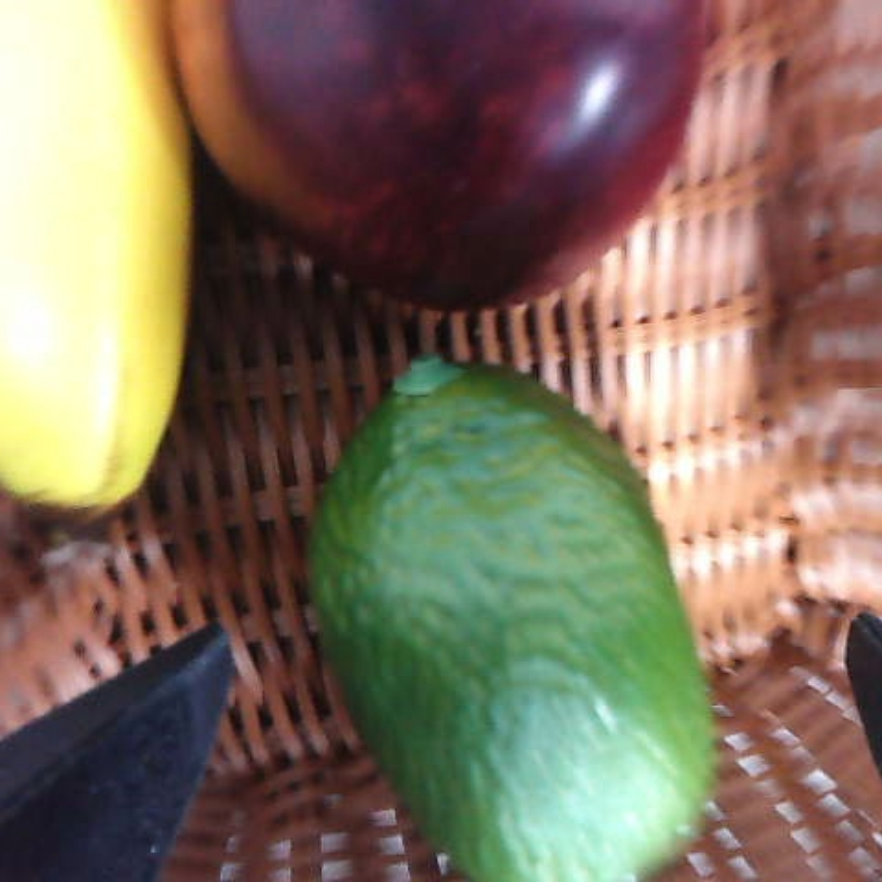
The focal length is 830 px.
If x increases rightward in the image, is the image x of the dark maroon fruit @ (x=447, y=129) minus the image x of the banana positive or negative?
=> Positive.
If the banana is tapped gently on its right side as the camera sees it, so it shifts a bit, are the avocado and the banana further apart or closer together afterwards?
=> Further apart.
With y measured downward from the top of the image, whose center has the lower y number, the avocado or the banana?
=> The banana.
